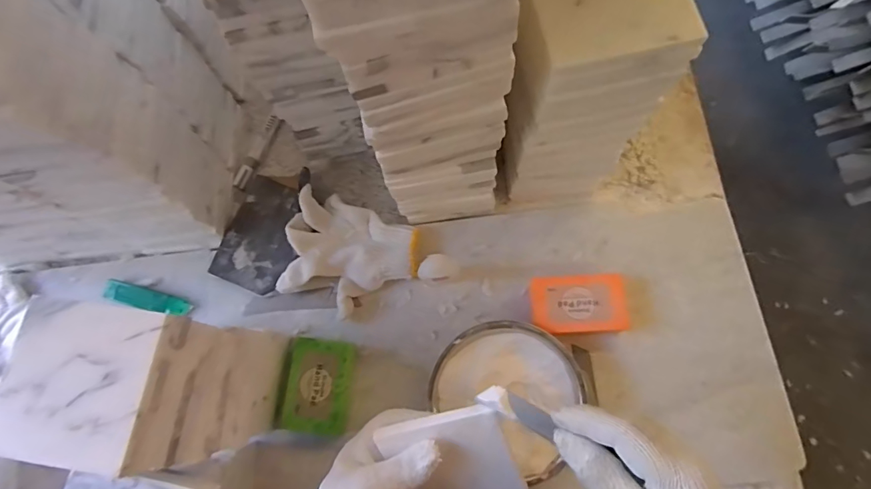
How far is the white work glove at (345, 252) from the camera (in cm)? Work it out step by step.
Opposite edges: (285, 225), (411, 278)
Real span across the line of sight ≈ 15.5 cm
Span in the image = √((411 − 285)² + (278 − 225)²) = 137 px
Focal length ≈ 450 px
Depth = focal length × real span / span in the image = 450 × 15.5 / 137 = 50.9 cm
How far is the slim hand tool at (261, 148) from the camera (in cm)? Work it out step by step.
Opposite edges: (277, 116), (237, 188)
Real span across the line of sight ≈ 10.7 cm
Span in the image = √((277 − 237)² + (188 − 116)²) = 82 px
Depth = focal length × real span / span in the image = 450 × 10.7 / 82 = 58.7 cm
